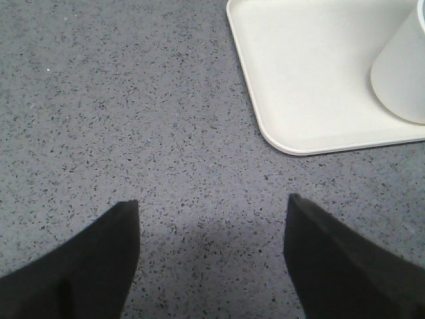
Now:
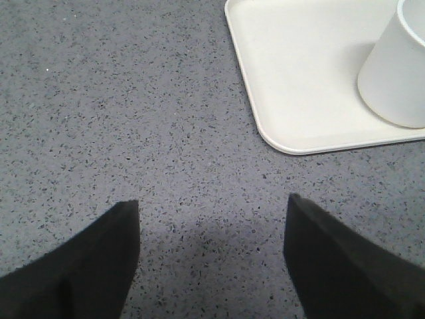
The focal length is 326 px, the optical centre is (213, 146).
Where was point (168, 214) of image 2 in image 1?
[169, 216]
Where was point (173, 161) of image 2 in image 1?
[175, 162]
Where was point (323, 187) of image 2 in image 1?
[326, 188]
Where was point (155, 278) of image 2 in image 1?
[157, 280]
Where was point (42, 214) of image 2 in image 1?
[43, 216]
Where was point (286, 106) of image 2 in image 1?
[288, 106]
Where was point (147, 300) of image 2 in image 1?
[148, 302]
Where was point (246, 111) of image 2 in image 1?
[248, 112]
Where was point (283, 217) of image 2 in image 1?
[285, 219]
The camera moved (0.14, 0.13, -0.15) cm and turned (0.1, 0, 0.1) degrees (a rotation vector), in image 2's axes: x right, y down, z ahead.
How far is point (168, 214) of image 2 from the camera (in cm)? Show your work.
Match in image 1: (169, 216)
Lens distortion: small
With the camera's turn undone = (169, 216) rotated by (-0.1, 0, -0.1) degrees = (169, 217)
Shift in y = 217 - 214 = 3 px, too small to triangulate
Depth ≈ 25.2 cm
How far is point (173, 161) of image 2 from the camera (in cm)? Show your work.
Match in image 1: (175, 162)
Lens distortion: small
With the camera's turn undone = (175, 162) rotated by (-0.1, 0, -0.1) degrees = (175, 163)
Shift in x = 175 - 173 = 2 px, too small to triangulate
Depth ≈ 27.6 cm
